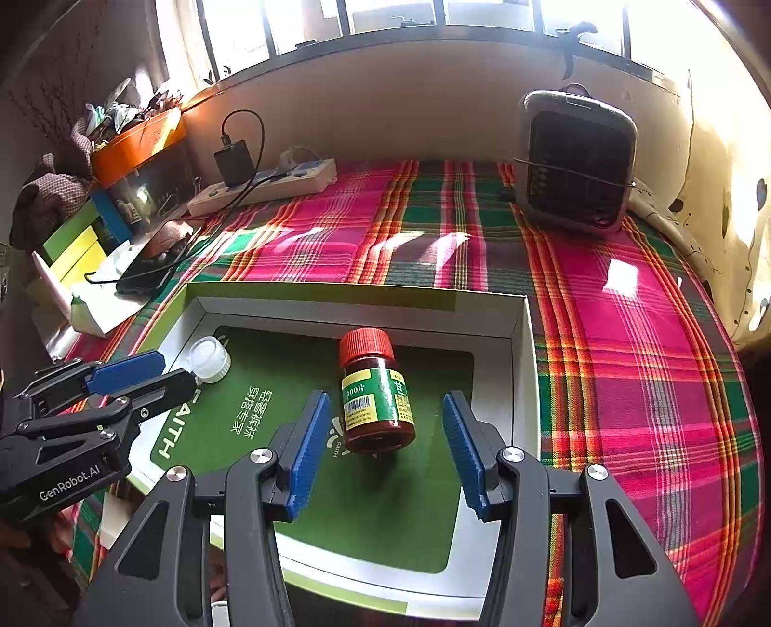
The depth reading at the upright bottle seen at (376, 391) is 124 mm.
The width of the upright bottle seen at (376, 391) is 29 mm.
